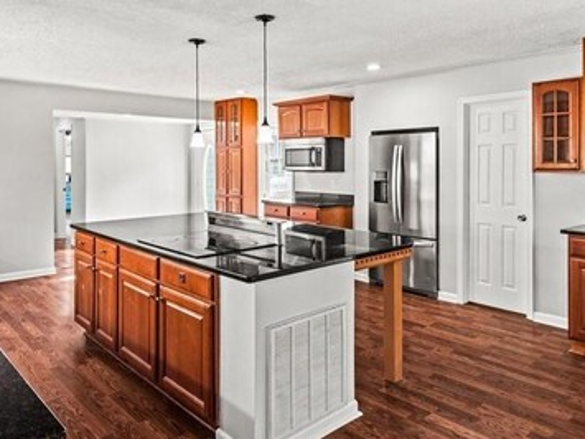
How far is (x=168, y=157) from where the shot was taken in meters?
9.19

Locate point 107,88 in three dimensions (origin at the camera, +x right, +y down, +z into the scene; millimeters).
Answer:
(-2301, -1653, 6215)

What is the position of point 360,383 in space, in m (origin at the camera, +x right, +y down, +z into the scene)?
(0.44, 1.03, 3.32)

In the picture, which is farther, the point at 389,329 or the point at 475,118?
the point at 475,118

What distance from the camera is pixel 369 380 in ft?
11.0

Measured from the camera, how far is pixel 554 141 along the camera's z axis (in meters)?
4.08

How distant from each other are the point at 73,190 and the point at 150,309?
6.30m

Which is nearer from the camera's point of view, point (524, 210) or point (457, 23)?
point (457, 23)

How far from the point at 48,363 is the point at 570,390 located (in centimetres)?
348

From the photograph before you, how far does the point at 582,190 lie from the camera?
4055 mm

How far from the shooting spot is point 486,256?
15.9ft

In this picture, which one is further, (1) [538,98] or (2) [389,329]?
(1) [538,98]

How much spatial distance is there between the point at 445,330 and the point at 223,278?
2446mm

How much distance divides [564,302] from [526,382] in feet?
4.20

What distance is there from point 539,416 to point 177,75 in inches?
172

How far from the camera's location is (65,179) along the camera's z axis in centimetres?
917

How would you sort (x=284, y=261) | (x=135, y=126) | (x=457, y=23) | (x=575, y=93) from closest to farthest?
(x=284, y=261) → (x=457, y=23) → (x=575, y=93) → (x=135, y=126)

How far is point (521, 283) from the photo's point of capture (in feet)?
15.1

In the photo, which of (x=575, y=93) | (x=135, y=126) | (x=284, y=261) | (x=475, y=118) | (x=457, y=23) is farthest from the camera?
(x=135, y=126)

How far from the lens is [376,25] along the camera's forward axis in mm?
3291

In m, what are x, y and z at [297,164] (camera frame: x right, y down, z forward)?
(0.07, -0.73, 6.43)

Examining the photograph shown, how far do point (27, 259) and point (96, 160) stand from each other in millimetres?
2834

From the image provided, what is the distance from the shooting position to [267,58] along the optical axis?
173 inches
